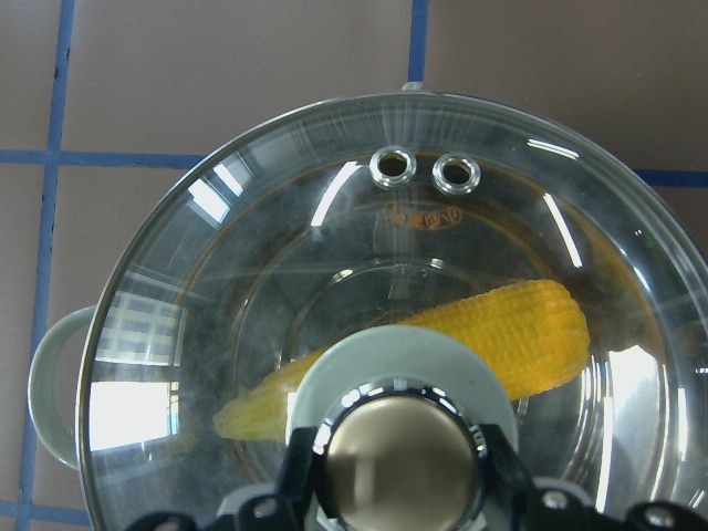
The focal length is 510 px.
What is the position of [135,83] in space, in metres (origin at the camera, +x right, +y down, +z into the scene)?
(-0.153, -0.121, 0.346)

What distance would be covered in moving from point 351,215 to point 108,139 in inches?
8.48

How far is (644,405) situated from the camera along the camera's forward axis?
203 mm

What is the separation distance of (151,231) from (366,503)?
0.430 feet

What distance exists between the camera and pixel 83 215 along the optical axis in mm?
345

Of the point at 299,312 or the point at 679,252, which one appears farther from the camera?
the point at 299,312

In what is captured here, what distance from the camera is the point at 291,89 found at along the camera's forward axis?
1.099 feet

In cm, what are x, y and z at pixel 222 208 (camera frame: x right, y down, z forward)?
(-5.7, -2.2, 21.0)

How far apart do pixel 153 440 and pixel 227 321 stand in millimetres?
56

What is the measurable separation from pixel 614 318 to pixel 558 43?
195 millimetres

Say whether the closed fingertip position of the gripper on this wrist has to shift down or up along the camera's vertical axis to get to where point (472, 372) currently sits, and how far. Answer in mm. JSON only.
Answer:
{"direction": "up", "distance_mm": 25}

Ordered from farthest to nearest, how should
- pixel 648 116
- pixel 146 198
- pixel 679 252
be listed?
pixel 146 198 → pixel 648 116 → pixel 679 252

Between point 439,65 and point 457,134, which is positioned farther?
point 439,65

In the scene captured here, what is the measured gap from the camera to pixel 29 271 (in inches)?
13.64

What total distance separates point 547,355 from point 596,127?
6.67 inches

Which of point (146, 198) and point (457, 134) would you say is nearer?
point (457, 134)

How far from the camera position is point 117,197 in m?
0.343

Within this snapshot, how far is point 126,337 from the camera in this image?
0.666ft

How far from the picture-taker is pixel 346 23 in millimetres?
334

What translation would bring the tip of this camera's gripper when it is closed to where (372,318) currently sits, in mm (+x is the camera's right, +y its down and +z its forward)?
(-6, -34, 77)

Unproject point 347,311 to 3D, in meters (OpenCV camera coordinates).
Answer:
(-0.006, 0.023, 0.237)

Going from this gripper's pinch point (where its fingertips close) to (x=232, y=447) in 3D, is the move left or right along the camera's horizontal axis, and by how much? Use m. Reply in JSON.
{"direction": "left", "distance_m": 0.067}

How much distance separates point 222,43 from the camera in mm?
342

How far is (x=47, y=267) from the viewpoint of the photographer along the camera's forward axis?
0.346m

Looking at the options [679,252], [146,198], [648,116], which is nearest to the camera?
[679,252]

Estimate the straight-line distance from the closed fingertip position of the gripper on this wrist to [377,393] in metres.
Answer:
0.032

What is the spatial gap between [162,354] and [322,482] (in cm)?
10.6
